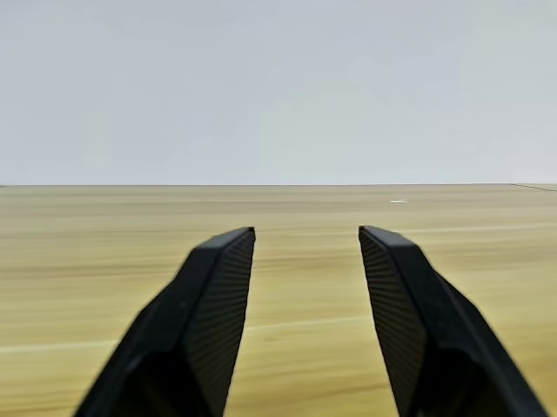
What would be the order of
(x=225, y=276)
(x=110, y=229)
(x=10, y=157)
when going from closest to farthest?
(x=225, y=276) → (x=110, y=229) → (x=10, y=157)

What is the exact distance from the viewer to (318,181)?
0.65 meters

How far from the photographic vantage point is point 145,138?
54.9 centimetres

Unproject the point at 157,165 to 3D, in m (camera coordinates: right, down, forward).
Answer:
(-0.273, -0.122, 0.571)

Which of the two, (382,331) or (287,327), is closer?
(382,331)

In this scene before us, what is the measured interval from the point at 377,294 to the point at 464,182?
0.76 m

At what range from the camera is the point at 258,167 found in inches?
23.92

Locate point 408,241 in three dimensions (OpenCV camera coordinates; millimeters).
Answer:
(35, 6, 75)

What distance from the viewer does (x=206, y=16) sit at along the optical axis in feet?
1.63

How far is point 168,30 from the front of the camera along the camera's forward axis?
19.59 inches

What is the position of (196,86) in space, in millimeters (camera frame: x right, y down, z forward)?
(-179, -276, 538)

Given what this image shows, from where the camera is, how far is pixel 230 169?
1.970 ft

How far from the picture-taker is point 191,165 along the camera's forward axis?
583 millimetres

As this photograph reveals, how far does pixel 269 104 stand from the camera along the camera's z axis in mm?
570

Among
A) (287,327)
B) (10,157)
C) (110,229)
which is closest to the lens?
(287,327)

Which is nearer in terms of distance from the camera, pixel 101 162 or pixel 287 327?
pixel 287 327

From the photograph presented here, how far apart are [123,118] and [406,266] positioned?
2.044 feet

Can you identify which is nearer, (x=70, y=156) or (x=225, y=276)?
(x=225, y=276)

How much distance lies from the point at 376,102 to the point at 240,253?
63.5 centimetres

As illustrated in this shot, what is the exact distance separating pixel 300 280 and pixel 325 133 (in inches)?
17.57

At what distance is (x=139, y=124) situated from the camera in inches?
21.21

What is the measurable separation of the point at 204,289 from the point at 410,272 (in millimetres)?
50
